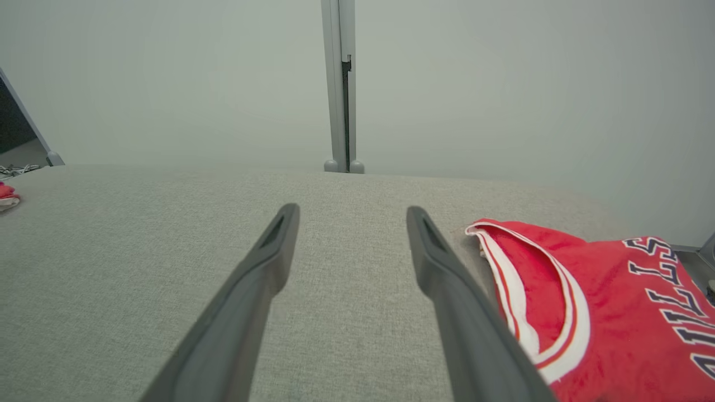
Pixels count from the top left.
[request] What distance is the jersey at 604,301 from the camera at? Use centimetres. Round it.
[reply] 21
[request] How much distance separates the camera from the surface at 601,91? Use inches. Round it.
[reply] 22
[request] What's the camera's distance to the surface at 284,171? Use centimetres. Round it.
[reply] 46
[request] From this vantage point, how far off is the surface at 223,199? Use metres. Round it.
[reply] 0.38
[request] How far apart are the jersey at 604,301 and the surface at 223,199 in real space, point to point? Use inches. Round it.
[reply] 17
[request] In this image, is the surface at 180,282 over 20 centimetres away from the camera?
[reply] Yes
